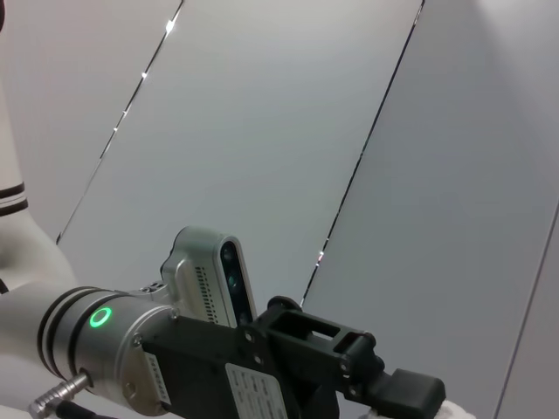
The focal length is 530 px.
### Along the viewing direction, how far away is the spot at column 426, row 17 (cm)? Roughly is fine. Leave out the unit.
102

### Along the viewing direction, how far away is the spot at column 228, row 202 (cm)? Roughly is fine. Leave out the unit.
86

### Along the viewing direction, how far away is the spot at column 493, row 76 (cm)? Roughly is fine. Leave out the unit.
81

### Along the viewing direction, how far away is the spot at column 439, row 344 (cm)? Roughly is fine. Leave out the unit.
67

